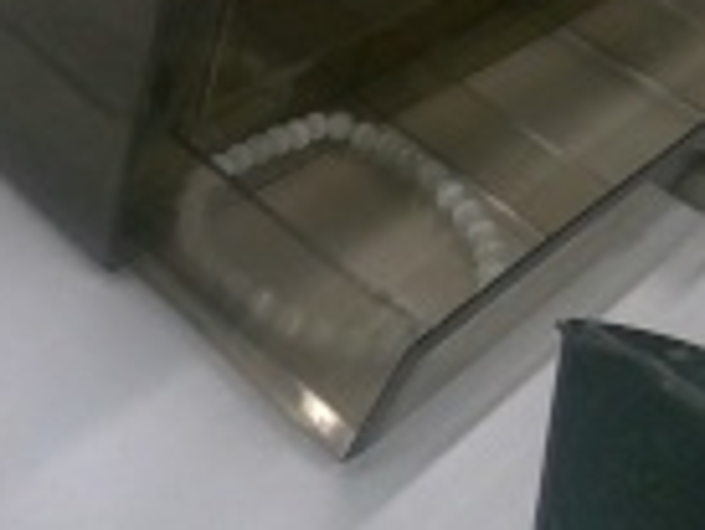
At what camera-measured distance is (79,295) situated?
20.5 centimetres

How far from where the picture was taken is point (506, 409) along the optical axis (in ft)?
0.713

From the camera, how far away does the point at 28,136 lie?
20.4 cm

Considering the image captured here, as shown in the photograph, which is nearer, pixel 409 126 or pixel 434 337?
pixel 434 337

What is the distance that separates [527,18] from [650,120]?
0.042 metres

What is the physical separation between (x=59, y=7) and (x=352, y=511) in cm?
9.7

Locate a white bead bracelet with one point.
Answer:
[373, 187]

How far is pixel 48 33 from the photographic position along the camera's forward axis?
0.188m

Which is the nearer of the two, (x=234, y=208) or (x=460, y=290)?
(x=234, y=208)

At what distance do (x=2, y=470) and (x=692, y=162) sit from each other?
15.1cm

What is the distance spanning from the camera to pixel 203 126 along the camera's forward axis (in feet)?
0.631

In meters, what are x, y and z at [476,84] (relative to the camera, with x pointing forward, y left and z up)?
(0.285, -0.027, 0.042)

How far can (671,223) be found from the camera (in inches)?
10.71

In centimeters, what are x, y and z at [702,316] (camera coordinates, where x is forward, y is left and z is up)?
(25.2, -6.9, -1.2)

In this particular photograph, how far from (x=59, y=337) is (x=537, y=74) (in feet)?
0.488

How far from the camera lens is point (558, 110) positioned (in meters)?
0.288

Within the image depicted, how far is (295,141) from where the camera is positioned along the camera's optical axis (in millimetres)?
243

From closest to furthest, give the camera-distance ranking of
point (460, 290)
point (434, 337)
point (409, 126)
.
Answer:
1. point (434, 337)
2. point (460, 290)
3. point (409, 126)
